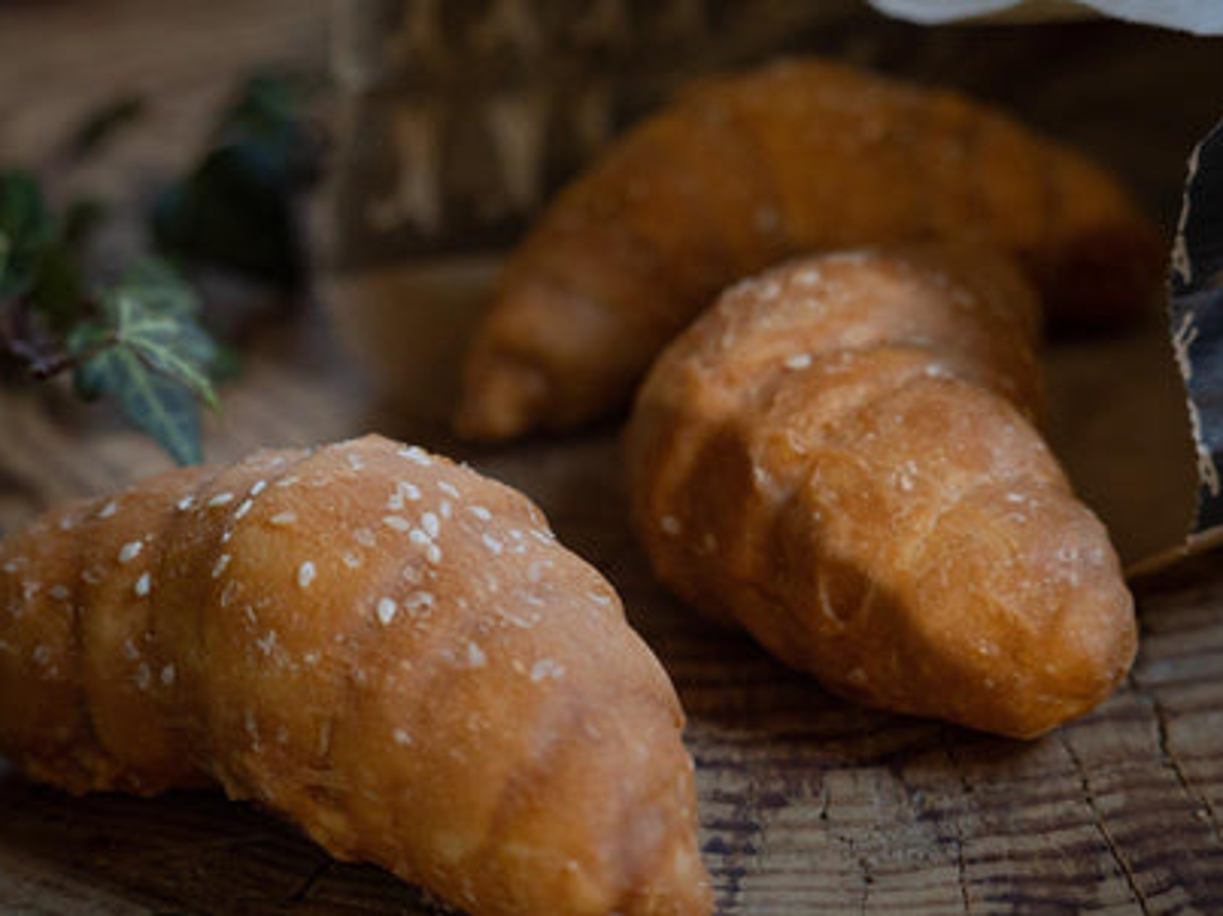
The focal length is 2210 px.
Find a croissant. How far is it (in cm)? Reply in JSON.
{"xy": [347, 687], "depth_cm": 33.0}
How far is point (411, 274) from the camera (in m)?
0.529
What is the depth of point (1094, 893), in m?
0.340
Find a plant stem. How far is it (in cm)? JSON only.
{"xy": [25, 347], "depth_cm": 43.5}
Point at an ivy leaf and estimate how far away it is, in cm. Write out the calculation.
Location: (150, 356)
Opposite edges: (125, 277), (183, 462)
Apparent span = √((183 − 125)² + (462 − 277)²) = 194 px
Physical span ≈ 3.6 cm
Depth = focal length × physical span ÷ apparent span = 2210 × 3.6 ÷ 194 = 41.0 cm
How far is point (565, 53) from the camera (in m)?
0.522
